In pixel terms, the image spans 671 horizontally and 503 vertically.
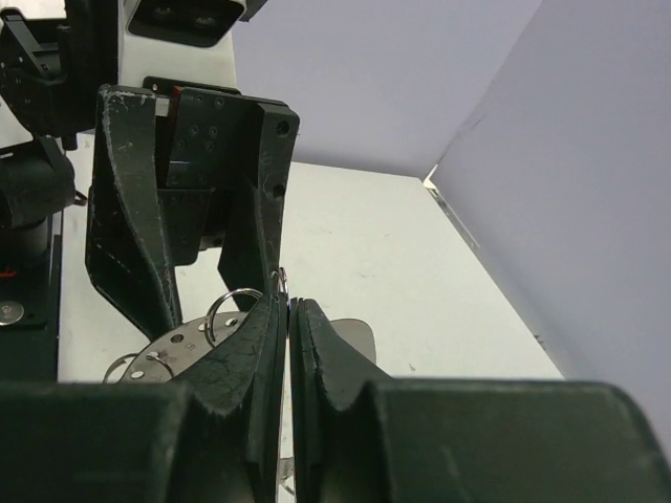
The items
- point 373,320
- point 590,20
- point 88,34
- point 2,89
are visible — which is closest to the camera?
point 88,34

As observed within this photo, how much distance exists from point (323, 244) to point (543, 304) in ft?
1.337

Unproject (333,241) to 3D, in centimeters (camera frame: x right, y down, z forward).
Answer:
(-0.4, -1.6, 73.8)

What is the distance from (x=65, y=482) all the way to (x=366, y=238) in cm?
75.9

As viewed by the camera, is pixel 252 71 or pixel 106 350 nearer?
pixel 106 350

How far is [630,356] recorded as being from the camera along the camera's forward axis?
2.300ft

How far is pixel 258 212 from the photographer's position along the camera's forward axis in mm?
219

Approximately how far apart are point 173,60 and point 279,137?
6.0 centimetres

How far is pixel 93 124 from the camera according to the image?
29.4cm

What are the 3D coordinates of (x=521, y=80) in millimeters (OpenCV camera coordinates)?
(337, -313, 855)

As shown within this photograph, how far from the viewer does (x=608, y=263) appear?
28.65 inches

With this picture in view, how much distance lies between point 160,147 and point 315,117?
25.56 inches

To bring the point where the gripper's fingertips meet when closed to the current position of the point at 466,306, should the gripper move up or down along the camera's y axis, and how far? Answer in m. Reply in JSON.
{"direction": "down", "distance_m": 0.072}

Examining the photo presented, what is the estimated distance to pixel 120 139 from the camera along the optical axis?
17.9cm

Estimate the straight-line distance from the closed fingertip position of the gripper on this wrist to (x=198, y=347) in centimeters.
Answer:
3.8

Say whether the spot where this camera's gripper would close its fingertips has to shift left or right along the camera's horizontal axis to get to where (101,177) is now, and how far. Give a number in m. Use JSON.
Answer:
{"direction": "left", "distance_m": 0.087}

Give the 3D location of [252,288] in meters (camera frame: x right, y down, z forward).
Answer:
(-0.041, 0.018, 0.219)

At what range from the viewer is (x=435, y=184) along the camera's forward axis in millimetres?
1052

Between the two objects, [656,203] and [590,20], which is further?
[590,20]

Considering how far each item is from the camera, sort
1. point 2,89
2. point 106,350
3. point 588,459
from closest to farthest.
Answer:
point 588,459 → point 2,89 → point 106,350

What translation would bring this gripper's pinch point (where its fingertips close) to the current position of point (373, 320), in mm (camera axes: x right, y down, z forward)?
(68, 79, 499)

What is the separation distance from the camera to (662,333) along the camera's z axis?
665mm

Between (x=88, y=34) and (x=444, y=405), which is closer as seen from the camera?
(x=444, y=405)

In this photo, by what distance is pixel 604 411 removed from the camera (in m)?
0.033

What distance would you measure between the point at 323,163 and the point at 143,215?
2.478 feet

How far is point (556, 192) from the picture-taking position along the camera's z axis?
801 mm

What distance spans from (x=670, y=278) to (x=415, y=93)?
1.642 ft
